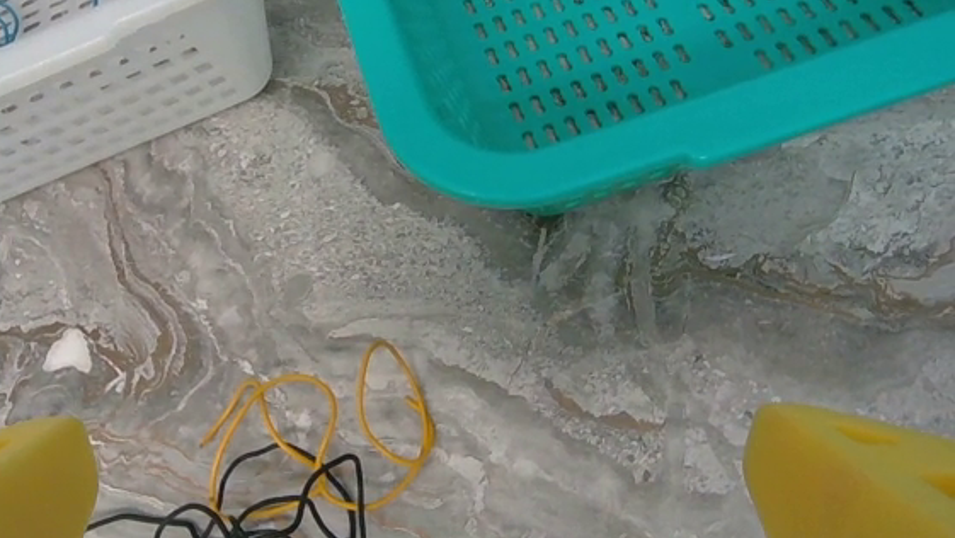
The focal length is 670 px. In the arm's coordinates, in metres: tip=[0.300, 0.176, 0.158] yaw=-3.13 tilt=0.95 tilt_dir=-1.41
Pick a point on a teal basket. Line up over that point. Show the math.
Teal basket: pixel (756, 21)
Going straight down, the gripper lands at: (504, 499)
Gap right in the picture ~ 0.117 m
Gap up in the picture ~ 0.175 m
Picture right, in the arm's axes = (cos(yaw), sin(yaw)) = (cos(-3.13), sin(-3.13)) = (-1.000, -0.012)
Picture up, in the arm's axes = (-sin(yaw), cos(yaw)) = (0.012, -1.000)
Move = gap right * picture right + gap up * picture up = 0.117 * (-1.000, -0.012) + 0.175 * (0.012, -1.000) = (-0.115, -0.176) m
Target = tip + move = (0.300, 0.176) + (-0.115, -0.176) = (0.185, 0.000) m
Distance to move = sqrt((-0.115)**2 + (-0.176)**2) = 0.210 m
Lined up to begin with (within 0.02 m)? 0.210 >= 0.02, so no
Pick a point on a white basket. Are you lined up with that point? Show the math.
White basket: pixel (60, 92)
Going straight down, the gripper lands at: (504, 499)
Gap right in the picture ~ -0.138 m
Gap up in the picture ~ 0.127 m
Picture right, in the arm's axes = (cos(yaw), sin(yaw)) = (cos(-3.13), sin(-3.13)) = (-1.000, -0.012)
Picture up, in the arm's axes = (-sin(yaw), cos(yaw)) = (0.012, -1.000)
Move = gap right * picture right + gap up * picture up = -0.138 * (-1.000, -0.012) + 0.127 * (0.012, -1.000) = (0.140, -0.125) m
Target = tip + move = (0.300, 0.176) + (0.140, -0.125) = (0.440, 0.051) m
Distance to move = sqrt(0.140**2 + (-0.125)**2) = 0.188 m
Lined up (within 0.02 m)? 0.188 >= 0.02, so no
